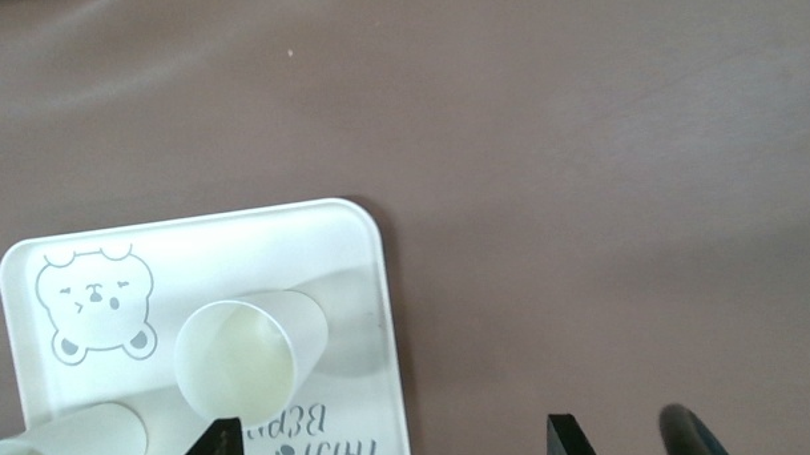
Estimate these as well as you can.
Prompt: After going 10 centimetres forward, am I still short of the cup at (246, 350)? Return a boolean.
Response: true

Prompt: Tell me which way, left or right, the TCP should go for the tray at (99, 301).
Response: left

Prompt: Which direction and how far sideways to align the fingertips with the cup at (246, 350)? Give it in cm.
Response: 11.5 centimetres to the left

